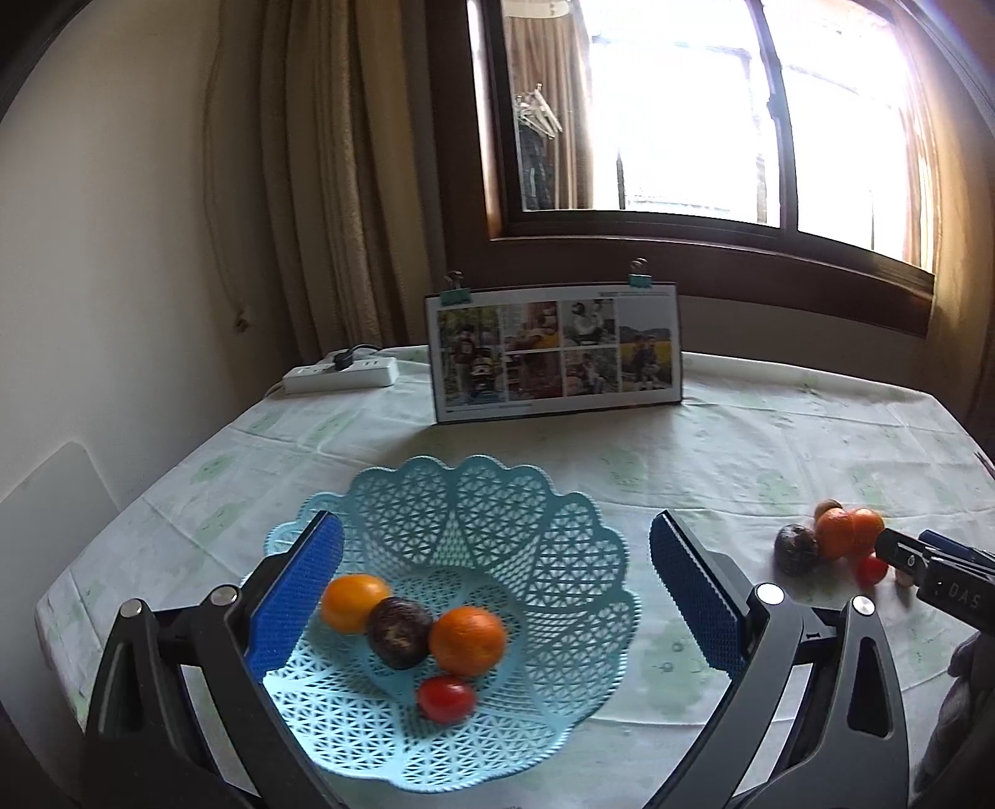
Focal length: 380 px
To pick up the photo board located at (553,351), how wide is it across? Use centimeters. It's about 14.2 cm across.
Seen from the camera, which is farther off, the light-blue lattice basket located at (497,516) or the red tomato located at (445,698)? The light-blue lattice basket is further away.
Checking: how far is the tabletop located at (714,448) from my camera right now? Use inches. About 13.4 in.
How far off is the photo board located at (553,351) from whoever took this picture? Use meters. It's roughly 0.420 m from the lens.
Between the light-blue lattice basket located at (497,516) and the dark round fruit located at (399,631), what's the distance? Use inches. Around 4.3 in, point to point.
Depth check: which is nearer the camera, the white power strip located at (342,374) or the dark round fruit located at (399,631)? The dark round fruit is in front.
